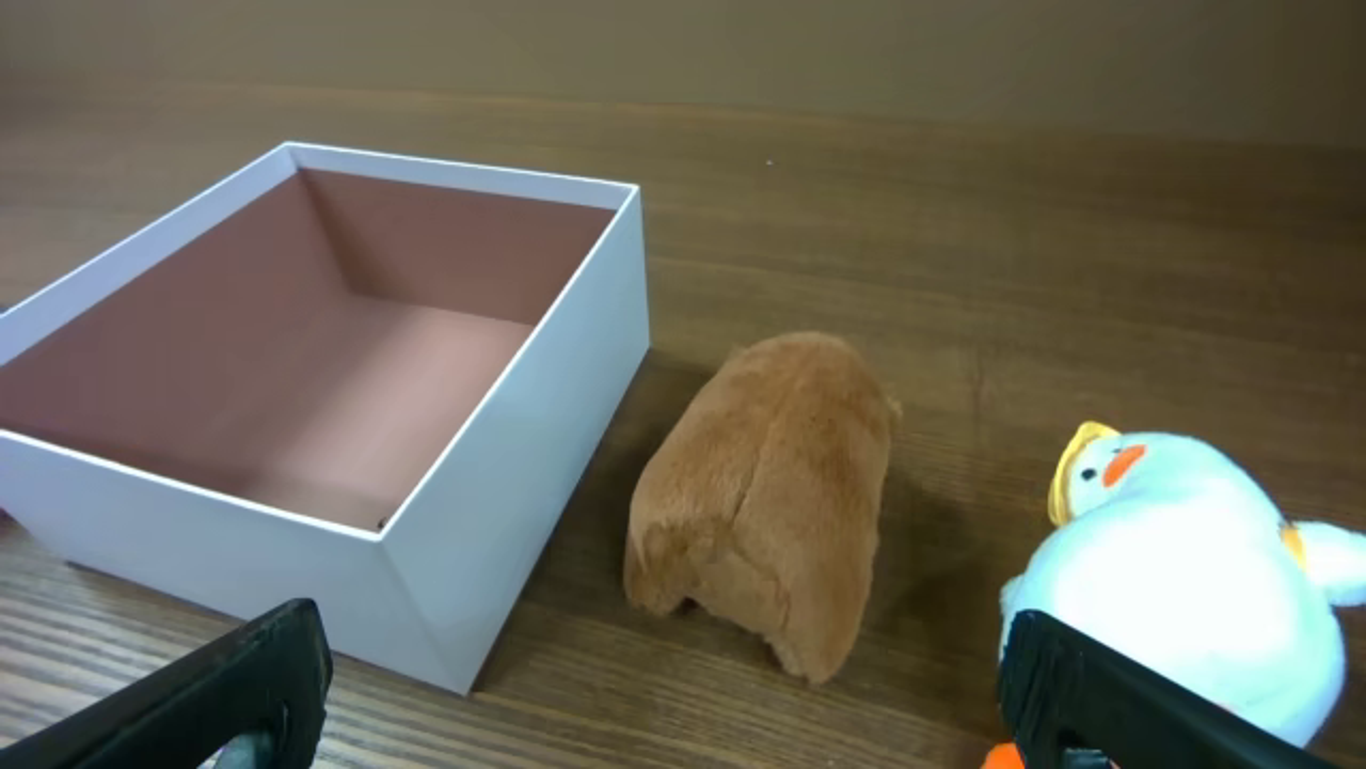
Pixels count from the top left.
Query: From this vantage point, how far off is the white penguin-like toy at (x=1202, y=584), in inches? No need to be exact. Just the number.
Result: 7
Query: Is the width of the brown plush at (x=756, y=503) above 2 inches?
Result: yes
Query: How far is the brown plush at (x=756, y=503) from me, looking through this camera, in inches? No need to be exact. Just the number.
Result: 8
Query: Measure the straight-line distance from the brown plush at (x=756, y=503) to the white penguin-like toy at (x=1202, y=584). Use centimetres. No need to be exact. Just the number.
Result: 11
